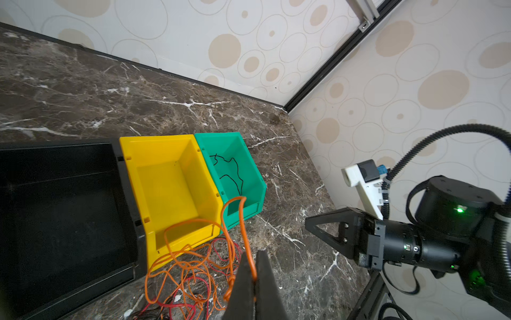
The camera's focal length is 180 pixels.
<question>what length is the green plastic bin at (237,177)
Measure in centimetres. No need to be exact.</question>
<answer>19 centimetres</answer>
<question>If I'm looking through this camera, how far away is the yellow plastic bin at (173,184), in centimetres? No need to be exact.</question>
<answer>35 centimetres</answer>
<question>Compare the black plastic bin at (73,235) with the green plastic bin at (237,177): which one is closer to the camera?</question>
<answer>the black plastic bin</answer>
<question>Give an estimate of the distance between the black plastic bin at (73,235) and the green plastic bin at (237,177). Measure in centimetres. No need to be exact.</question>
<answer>29 centimetres</answer>
